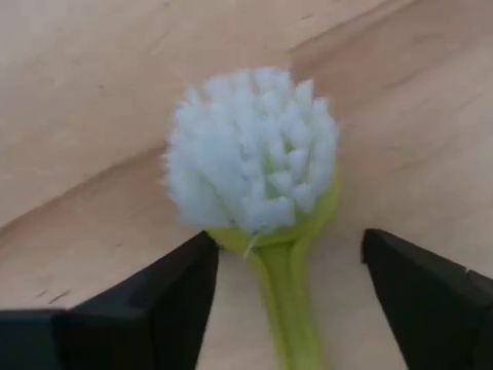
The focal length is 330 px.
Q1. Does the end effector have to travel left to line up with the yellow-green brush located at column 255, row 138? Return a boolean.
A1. True

